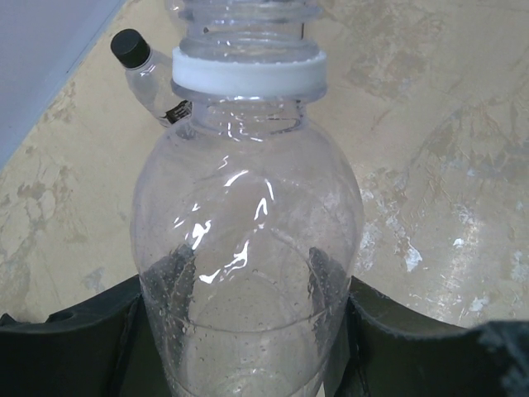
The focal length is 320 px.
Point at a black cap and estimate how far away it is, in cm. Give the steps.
Location: (129, 47)
Endpoints: (118, 58), (142, 38)
Span in the image = sqrt((142 - 118)**2 + (58 - 38)**2) = 31 px
Physical span ~ 2.8 cm
Depth = focal length * physical span / span in the image = 320 * 2.8 / 31 = 28.9 cm
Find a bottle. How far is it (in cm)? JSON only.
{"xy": [147, 68], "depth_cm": 29.8}
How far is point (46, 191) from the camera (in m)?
0.447
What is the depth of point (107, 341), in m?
0.066
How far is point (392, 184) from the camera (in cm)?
34.9
